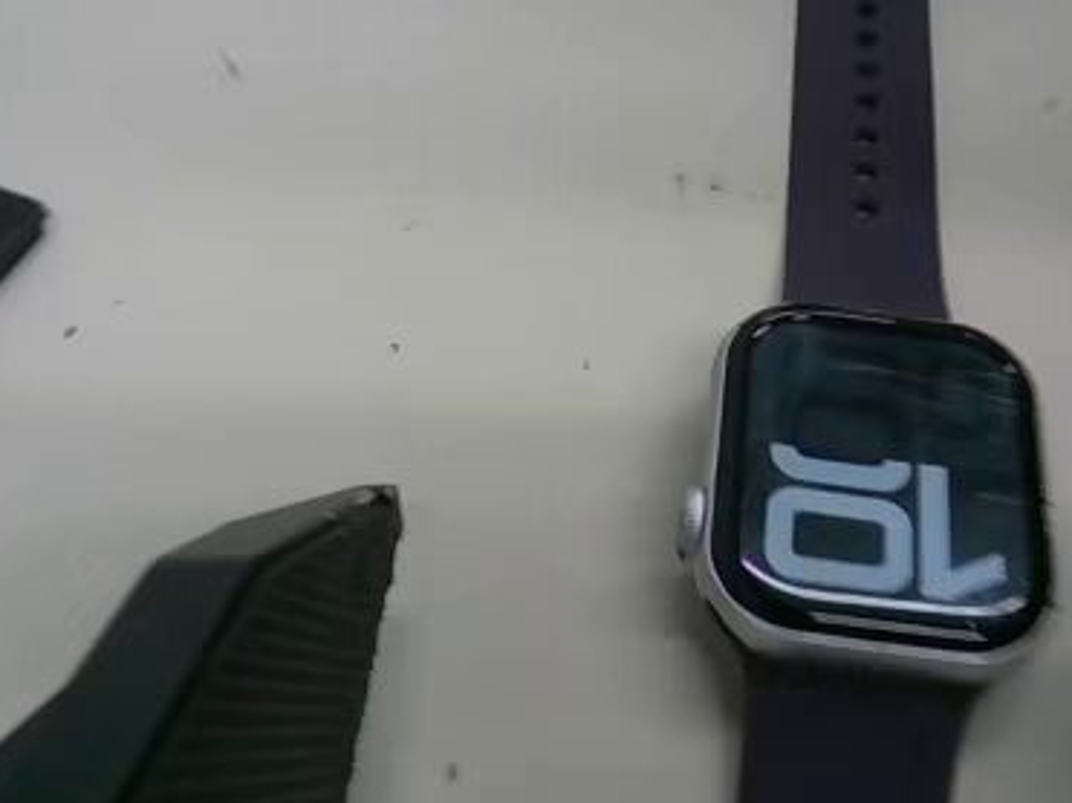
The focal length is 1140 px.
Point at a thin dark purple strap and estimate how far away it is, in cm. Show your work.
Location: (862, 154)
Edge pixels: (796, 90), (931, 90)
Size in the image = 931 - 796 = 135 px
True size: about 2.1 cm
Distance from the camera = focal length * true size / size in the image = 1140 * 2.1 / 135 = 17.7 cm
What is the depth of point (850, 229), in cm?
15.9
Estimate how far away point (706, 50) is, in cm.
17.9
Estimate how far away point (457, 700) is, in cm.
11.6
